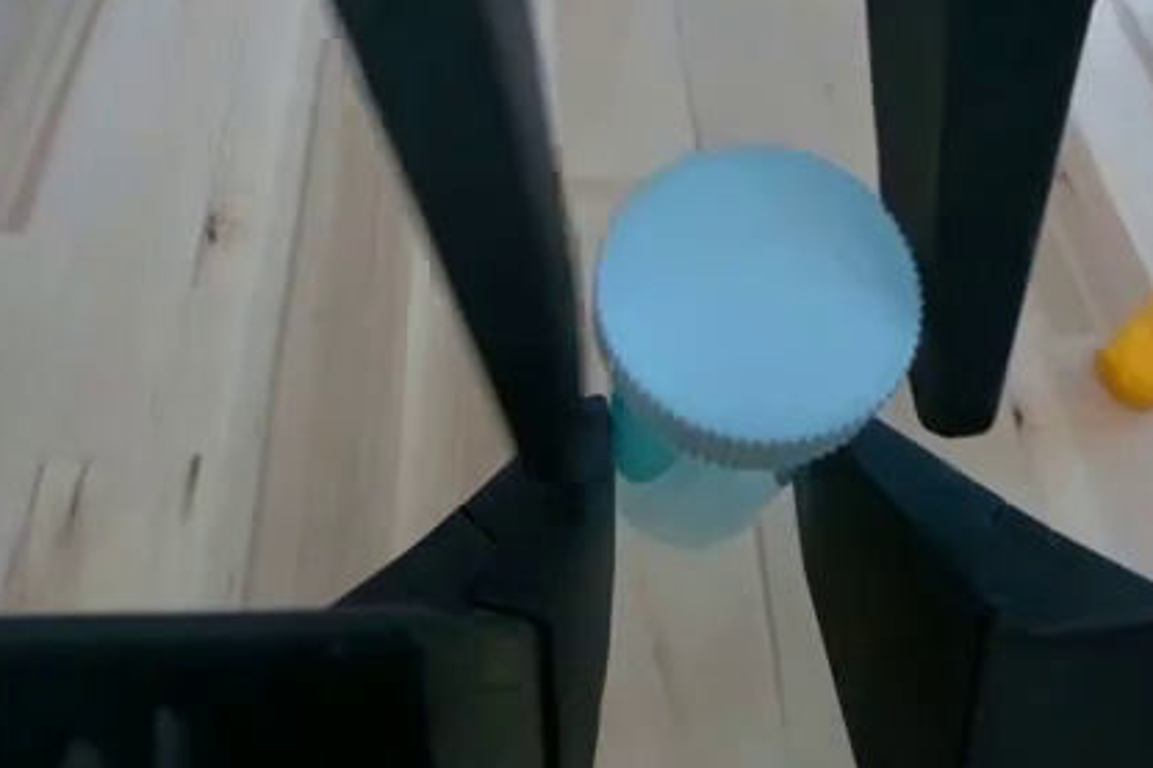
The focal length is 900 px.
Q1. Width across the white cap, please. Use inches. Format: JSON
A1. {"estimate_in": 1.0}

